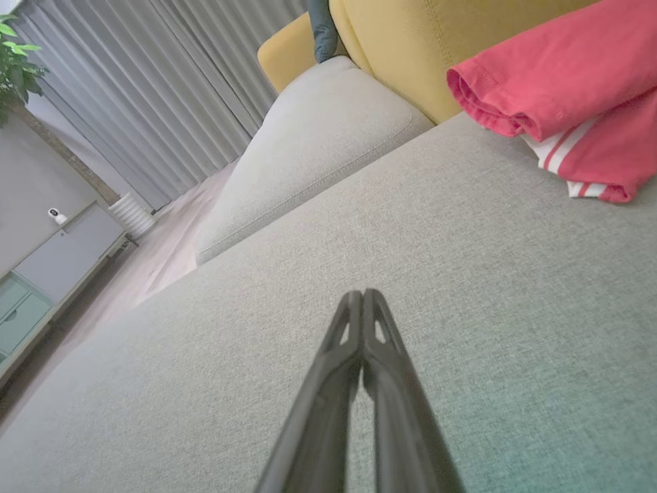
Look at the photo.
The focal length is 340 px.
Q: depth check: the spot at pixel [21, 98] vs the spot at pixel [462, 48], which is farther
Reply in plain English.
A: The spot at pixel [21, 98] is farther.
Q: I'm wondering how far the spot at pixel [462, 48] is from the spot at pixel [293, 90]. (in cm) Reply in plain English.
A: Estimated: 152.6 cm.
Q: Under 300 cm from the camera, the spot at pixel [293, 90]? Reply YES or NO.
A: YES.
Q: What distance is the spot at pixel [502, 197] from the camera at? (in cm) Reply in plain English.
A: Around 22.1 cm.
